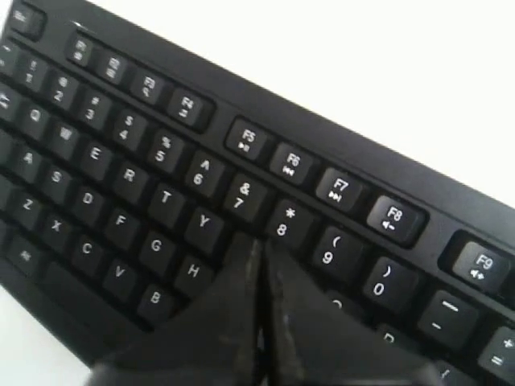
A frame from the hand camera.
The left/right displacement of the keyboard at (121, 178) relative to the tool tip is 6 centimetres left.
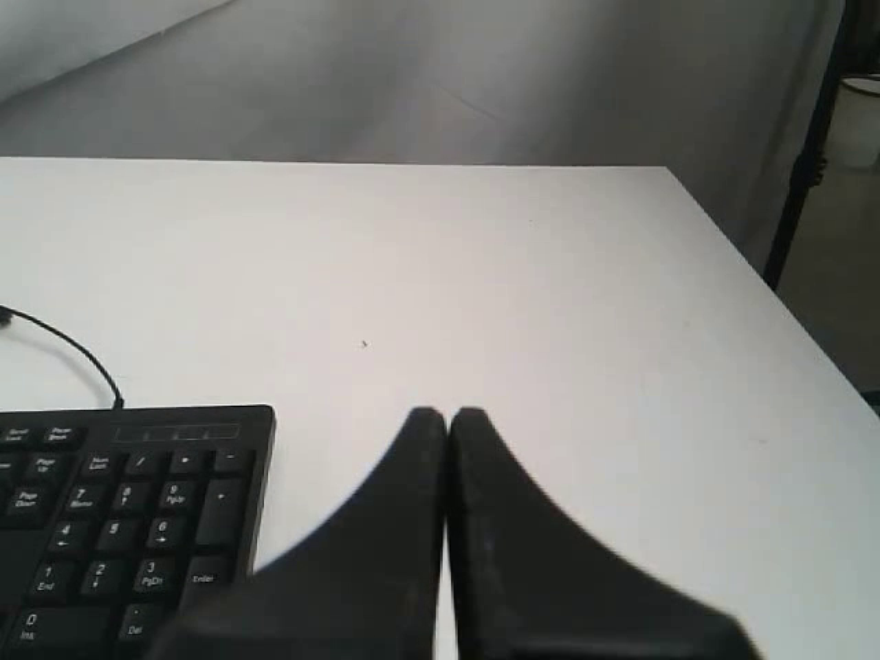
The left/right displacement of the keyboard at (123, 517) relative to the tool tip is 13 centimetres left.
